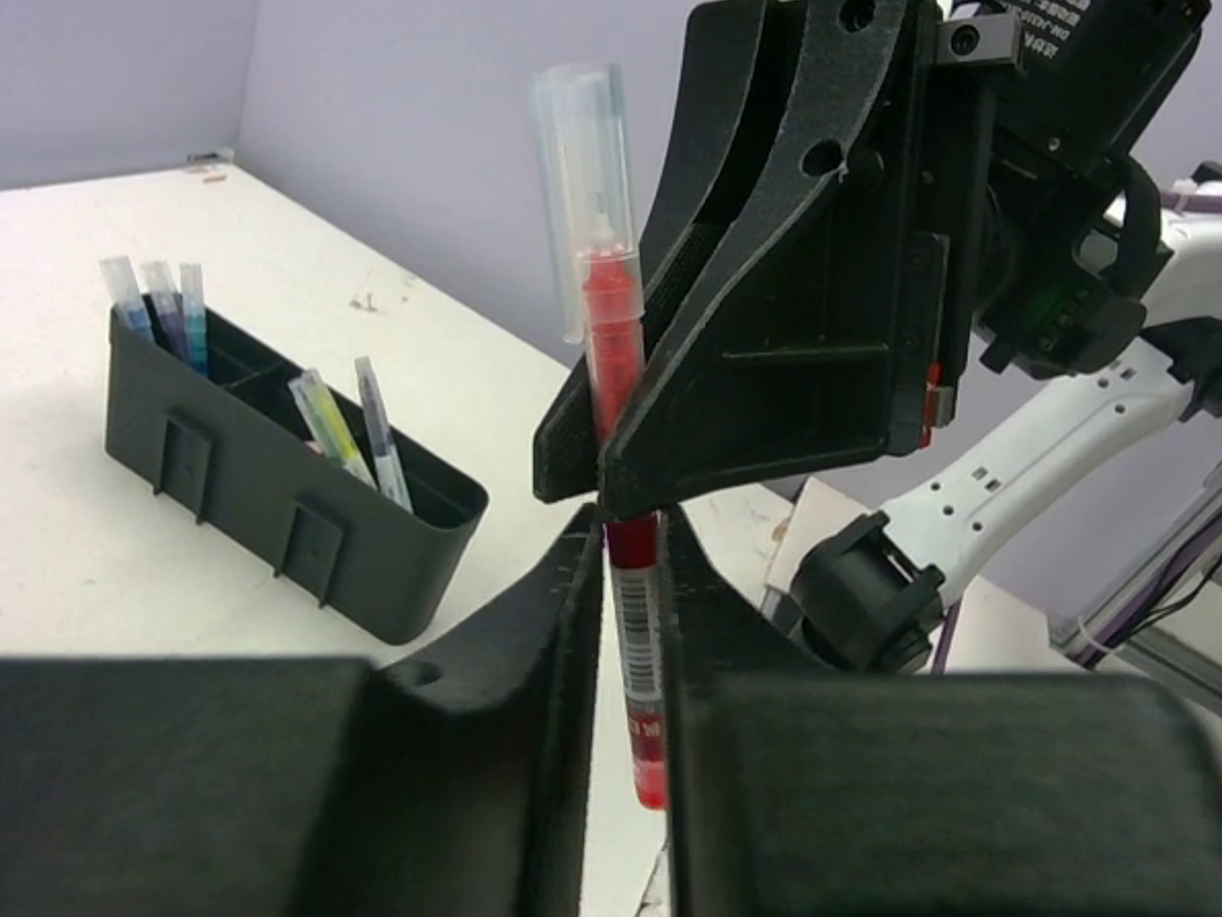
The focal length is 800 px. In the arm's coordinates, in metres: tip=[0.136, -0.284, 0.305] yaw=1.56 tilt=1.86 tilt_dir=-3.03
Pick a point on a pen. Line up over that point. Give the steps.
Pen: pixel (616, 374)
Going straight down, the gripper lands at: (624, 562)
Offset right in the picture ≈ -0.014 m
Offset up in the picture ≈ 0.005 m
Picture right, in the arm's axes = (cos(yaw), sin(yaw)) = (cos(1.56), sin(1.56)) = (0.011, 1.000)
Picture up, in the arm's axes = (-sin(yaw), cos(yaw)) = (-1.000, 0.011)
Move = offset right · picture right + offset up · picture up = -0.014 · (0.011, 1.000) + 0.005 · (-1.000, 0.011) = (-0.005, -0.014) m
Goal = tip + move = (0.136, -0.284) + (-0.005, -0.014) = (0.131, -0.298) m
Length of the move = √((-0.005)² + (-0.014)²) = 0.015 m
Lined up before moving (within 0.02 m)? 0.015 < 0.02, so yes
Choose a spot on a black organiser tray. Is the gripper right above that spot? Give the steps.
Black organiser tray: pixel (247, 476)
Going straight down, the gripper lands at: (624, 562)
Offset right in the picture ≈ -0.146 m
Offset up in the picture ≈ 0.259 m
Picture right, in the arm's axes = (cos(yaw), sin(yaw)) = (cos(1.56), sin(1.56)) = (0.011, 1.000)
Picture up, in the arm's axes = (-sin(yaw), cos(yaw)) = (-1.000, 0.011)
Move = offset right · picture right + offset up · picture up = -0.146 · (0.011, 1.000) + 0.259 · (-1.000, 0.011) = (-0.261, -0.143) m
Goal = tip + move = (0.136, -0.284) + (-0.261, -0.143) = (-0.125, -0.427) m
Length of the move = √((-0.261)² + (-0.143)²) = 0.298 m
Lined up (within 0.02 m)? 0.298 ≥ 0.02, so no
